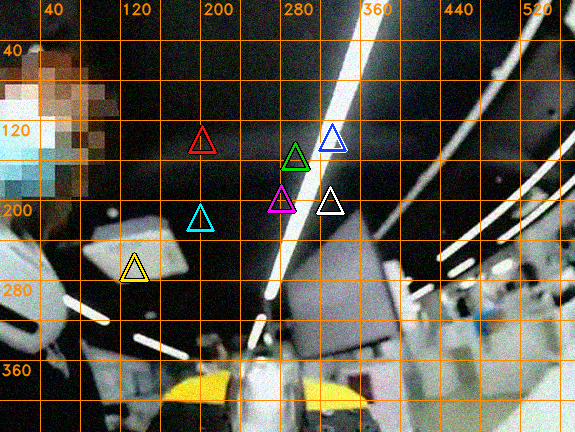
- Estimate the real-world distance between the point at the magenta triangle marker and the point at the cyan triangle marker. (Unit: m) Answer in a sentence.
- The straight-line distance between the point at the magenta triangle marker and the point at the cyan triangle marker is 0.88 m.
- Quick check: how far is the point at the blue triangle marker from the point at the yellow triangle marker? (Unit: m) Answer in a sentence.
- The vector from the point at the blue triangle marker to the point at the yellow triangle marker has a length of 2.25 m.
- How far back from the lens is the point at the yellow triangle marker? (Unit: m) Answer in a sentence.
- The camera depth at the point at the yellow triangle marker is 2.45 m.
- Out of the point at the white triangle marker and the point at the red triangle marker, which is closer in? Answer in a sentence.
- Of the point at the white triangle marker and the point at the red triangle marker, nearest the camera position is the point at the red triangle marker.
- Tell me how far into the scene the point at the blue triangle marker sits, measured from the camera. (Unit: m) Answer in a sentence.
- Judging by eye, the point at the blue triangle marker is 1.92 m from the camera.
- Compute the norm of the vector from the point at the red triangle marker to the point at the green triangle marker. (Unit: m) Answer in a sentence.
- As the crow flies, the point at the red triangle marker to the point at the green triangle marker is 0.87 m.
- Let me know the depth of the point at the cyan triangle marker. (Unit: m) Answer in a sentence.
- The distance between the camera and the point at the cyan triangle marker comes out to 2.73 m.
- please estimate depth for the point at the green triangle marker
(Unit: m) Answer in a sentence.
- From the viewpoint of this photo, the point at the green triangle marker is 2.50 m away.
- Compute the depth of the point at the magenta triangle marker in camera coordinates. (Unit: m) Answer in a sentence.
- Relative to the camera, the point at the magenta triangle marker sits at a depth of 2.86 m.
